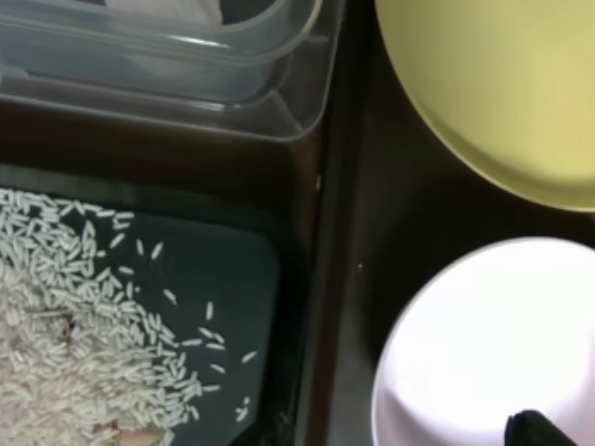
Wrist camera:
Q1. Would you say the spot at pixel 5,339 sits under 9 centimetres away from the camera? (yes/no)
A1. no

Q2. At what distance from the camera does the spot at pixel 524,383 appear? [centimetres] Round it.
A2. I'd estimate 23 centimetres.

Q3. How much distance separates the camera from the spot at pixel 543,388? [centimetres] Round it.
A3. 23 centimetres from the camera.

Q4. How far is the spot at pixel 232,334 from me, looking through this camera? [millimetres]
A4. Estimated at 227 millimetres.

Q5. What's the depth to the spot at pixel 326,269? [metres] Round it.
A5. That's 0.23 metres.

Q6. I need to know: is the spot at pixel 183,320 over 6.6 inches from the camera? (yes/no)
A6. yes

